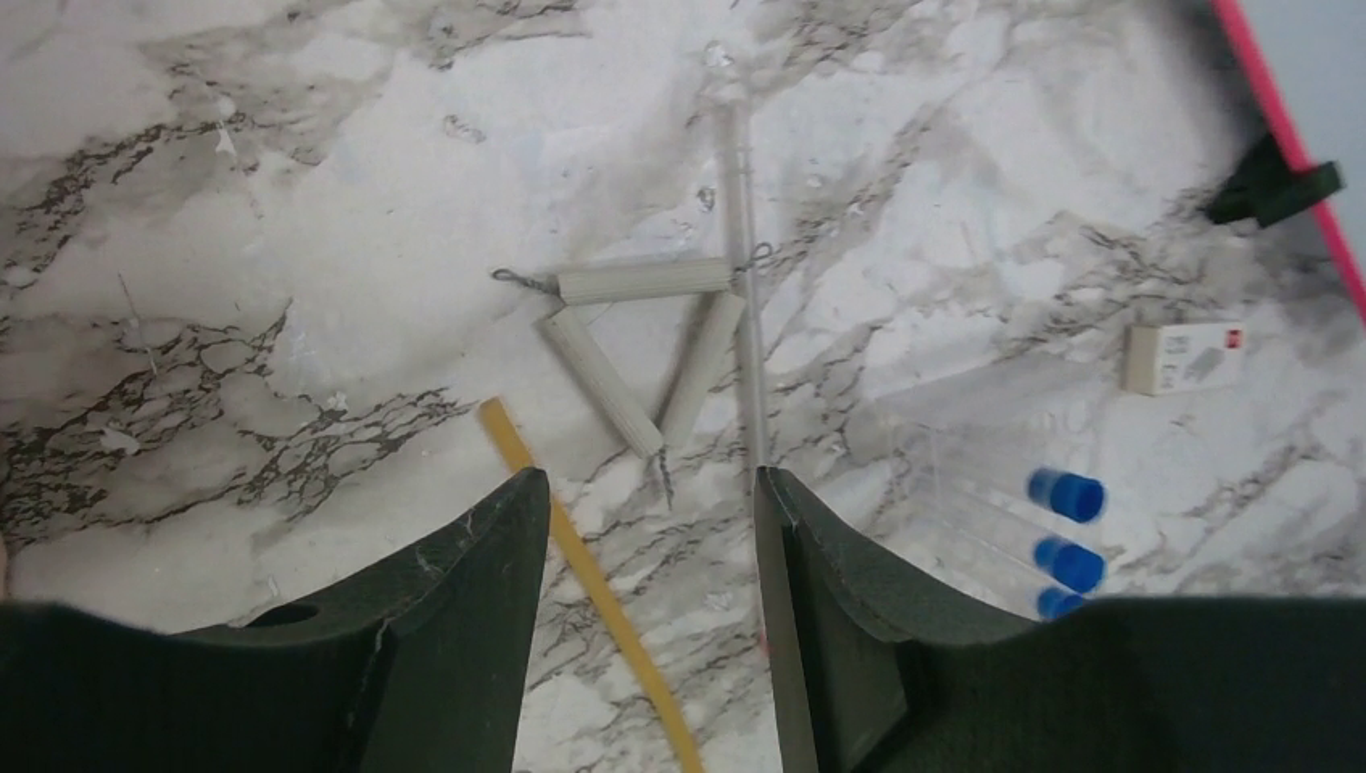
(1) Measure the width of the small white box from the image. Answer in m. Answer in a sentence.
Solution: My estimate is 0.030 meters.
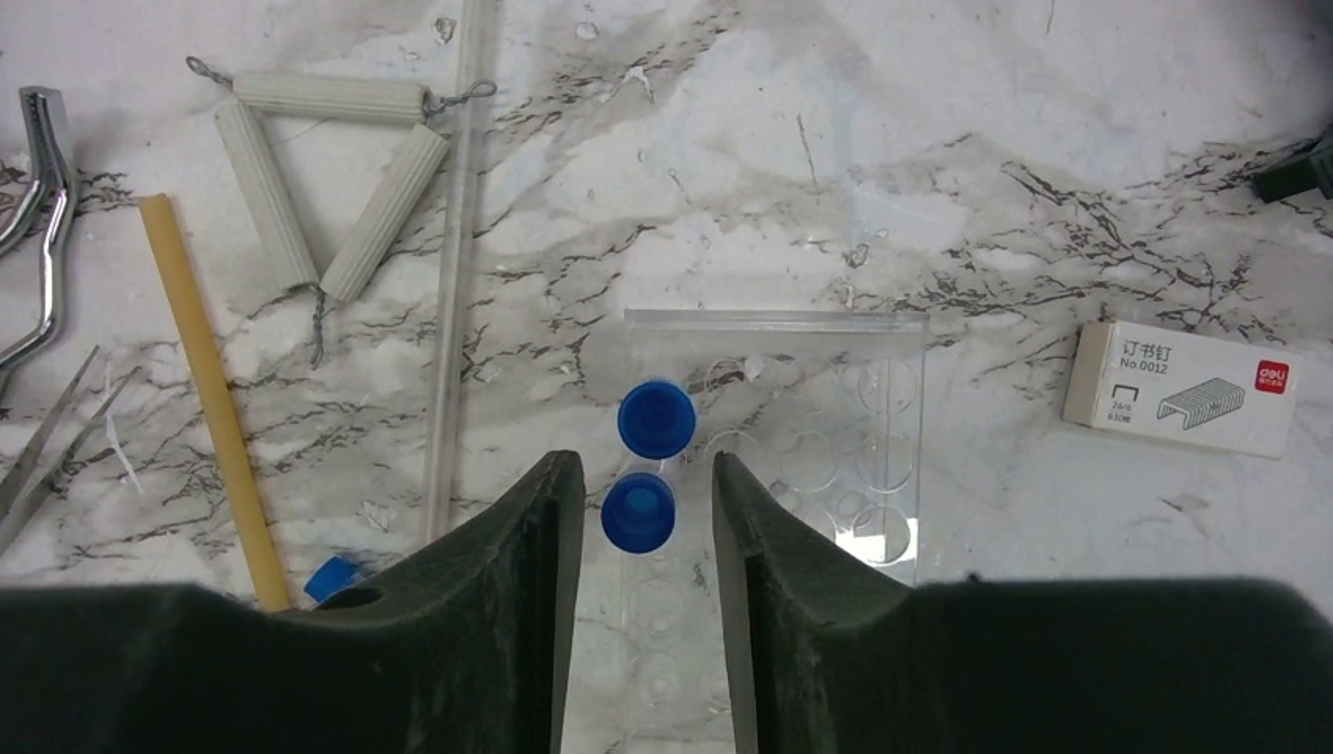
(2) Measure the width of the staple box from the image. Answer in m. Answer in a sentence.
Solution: My estimate is 0.030 meters.
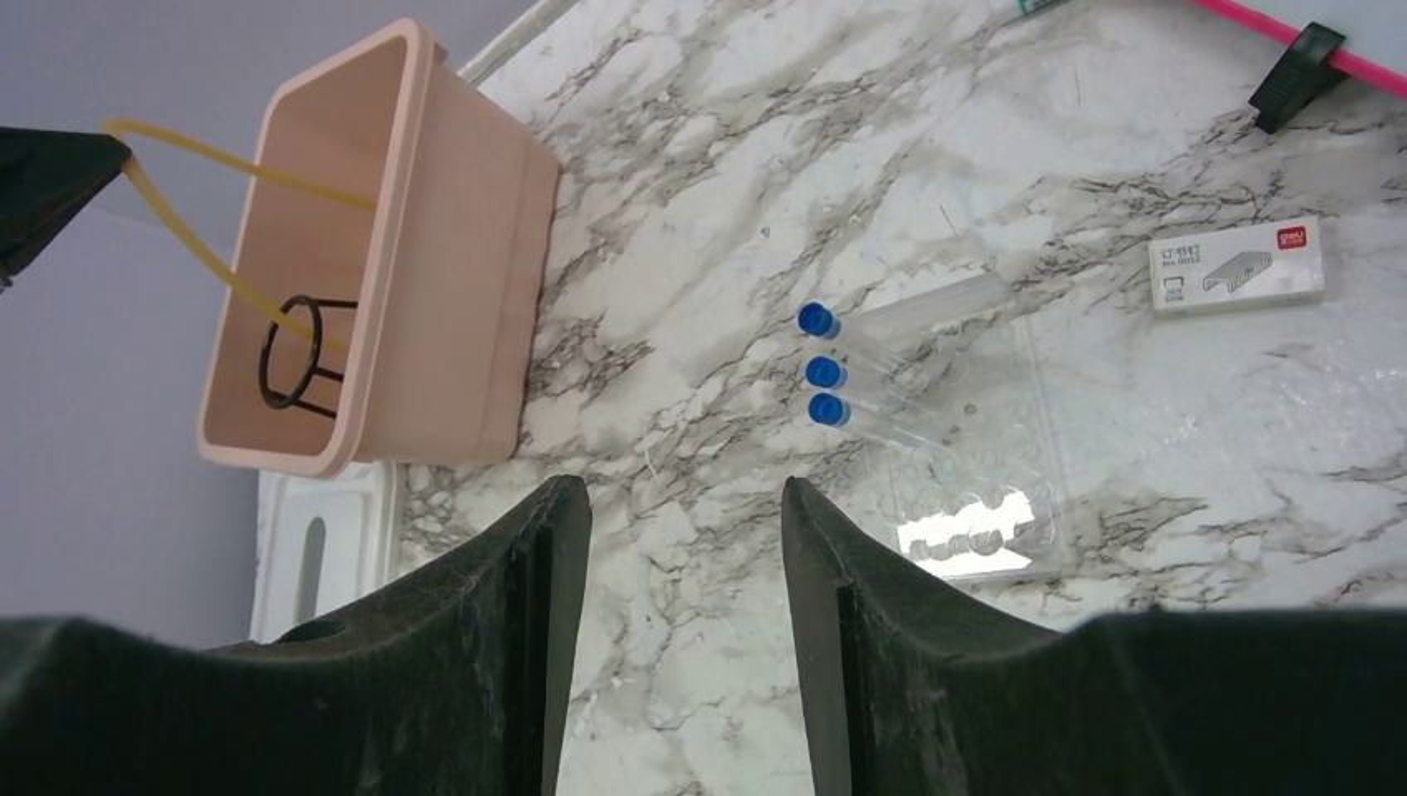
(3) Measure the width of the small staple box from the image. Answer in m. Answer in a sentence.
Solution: My estimate is 0.032 meters.
